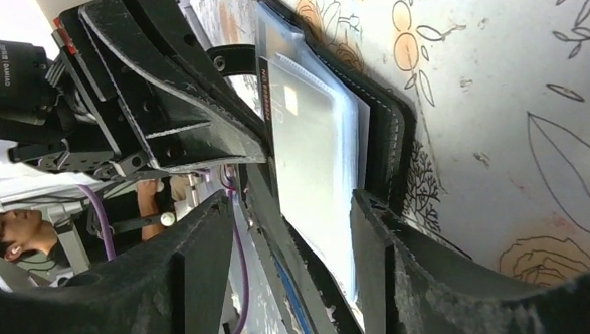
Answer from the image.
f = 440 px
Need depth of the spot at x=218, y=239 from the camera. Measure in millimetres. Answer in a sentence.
I'd say 119 millimetres.
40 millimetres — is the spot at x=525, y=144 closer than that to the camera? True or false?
false
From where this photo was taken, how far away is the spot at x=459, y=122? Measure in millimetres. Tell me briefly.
Approximately 108 millimetres.
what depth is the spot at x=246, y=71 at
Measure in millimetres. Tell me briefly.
Estimated at 278 millimetres.
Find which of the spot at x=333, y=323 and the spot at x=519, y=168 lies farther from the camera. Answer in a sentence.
The spot at x=333, y=323 is further.
